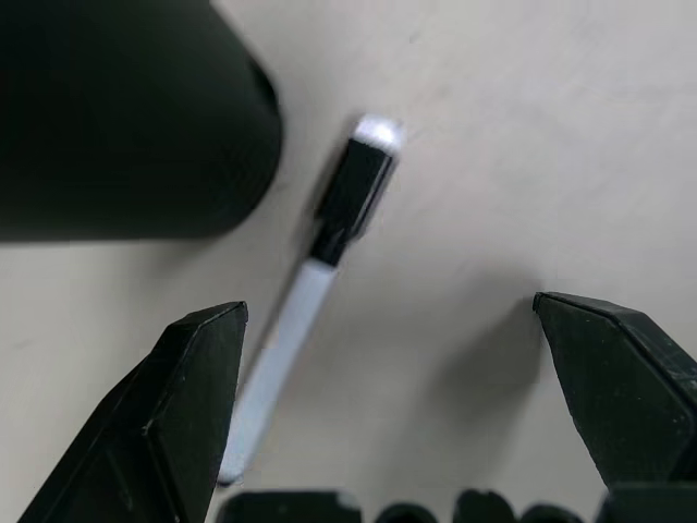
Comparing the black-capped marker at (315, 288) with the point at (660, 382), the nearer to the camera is the point at (660, 382).
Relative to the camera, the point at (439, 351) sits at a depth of 11.3 centimeters.
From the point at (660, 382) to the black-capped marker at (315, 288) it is 8.0 centimeters.
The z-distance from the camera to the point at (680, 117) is 10.1 centimeters.
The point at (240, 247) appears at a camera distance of 12.4 centimeters.
